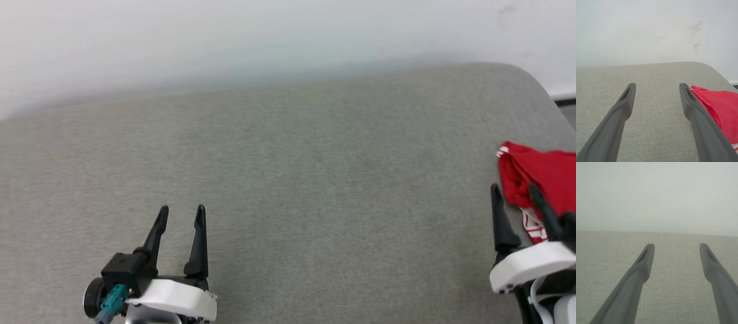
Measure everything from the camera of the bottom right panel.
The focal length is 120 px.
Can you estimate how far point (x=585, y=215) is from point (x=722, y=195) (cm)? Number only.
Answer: 67.1
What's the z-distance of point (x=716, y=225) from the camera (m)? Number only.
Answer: 0.626
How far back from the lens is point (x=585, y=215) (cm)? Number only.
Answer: 58.3
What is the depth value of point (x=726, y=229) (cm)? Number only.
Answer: 64.5
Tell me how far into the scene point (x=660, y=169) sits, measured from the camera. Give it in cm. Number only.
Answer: 47.8
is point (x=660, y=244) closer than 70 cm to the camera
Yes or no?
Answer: yes
